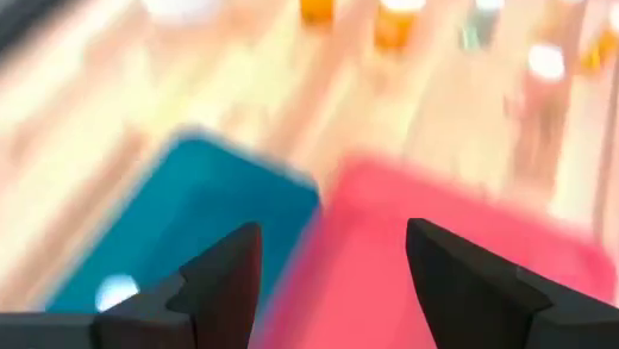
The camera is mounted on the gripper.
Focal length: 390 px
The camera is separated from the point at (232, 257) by 7.9cm.
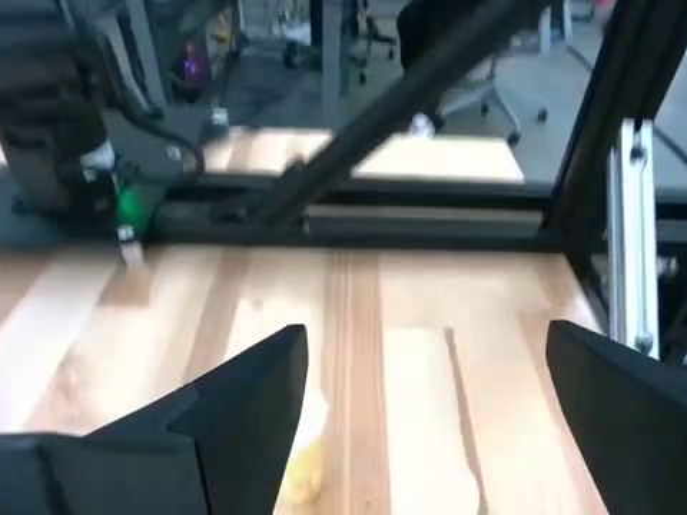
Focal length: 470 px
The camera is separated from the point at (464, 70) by 25.7cm.
